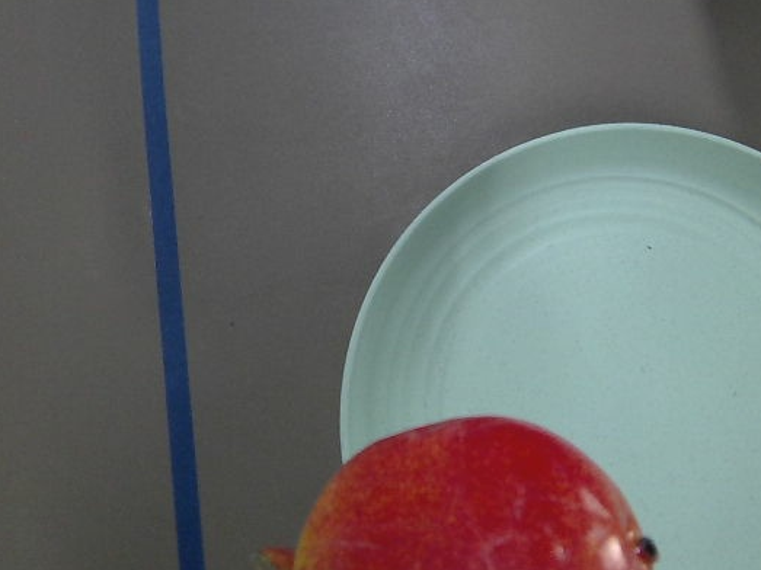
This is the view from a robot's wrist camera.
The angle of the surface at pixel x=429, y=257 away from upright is 58°.
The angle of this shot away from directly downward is 7°.
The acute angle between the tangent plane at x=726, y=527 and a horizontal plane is 1°.
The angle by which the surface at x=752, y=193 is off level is 26°.
